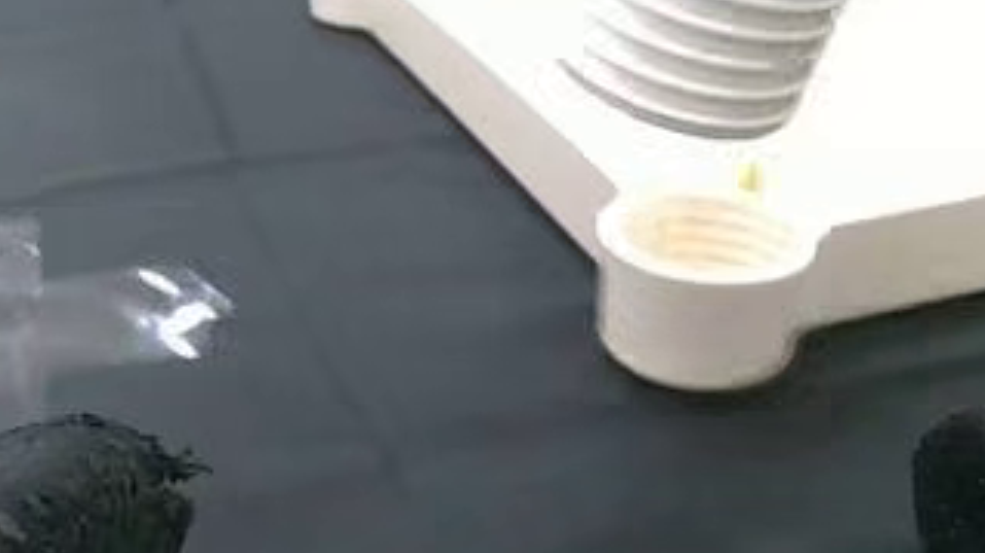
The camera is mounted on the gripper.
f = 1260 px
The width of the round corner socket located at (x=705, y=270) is 53 mm.
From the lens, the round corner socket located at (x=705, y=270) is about 339 mm away.
